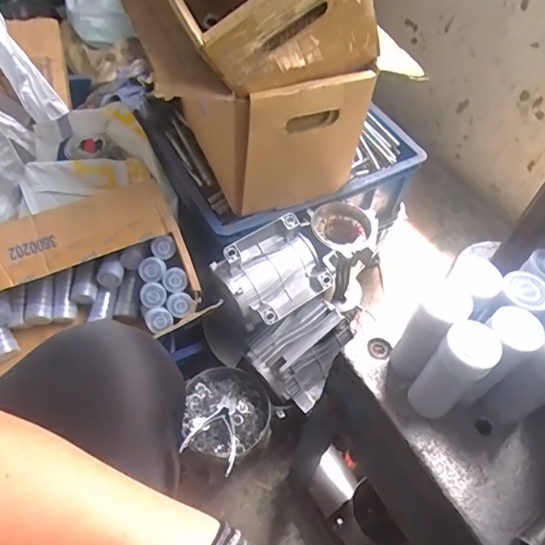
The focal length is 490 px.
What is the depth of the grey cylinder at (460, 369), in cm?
36.4
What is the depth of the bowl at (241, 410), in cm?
67.5
